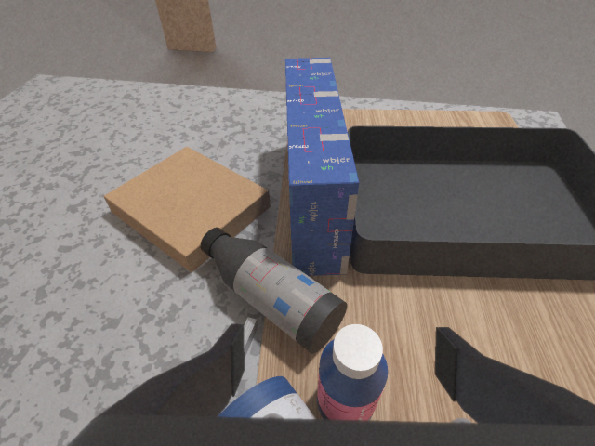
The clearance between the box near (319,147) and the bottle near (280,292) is 0.7 cm.
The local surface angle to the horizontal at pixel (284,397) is 40 deg.
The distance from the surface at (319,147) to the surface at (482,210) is 23.9 cm.
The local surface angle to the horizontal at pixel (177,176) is 0 deg.
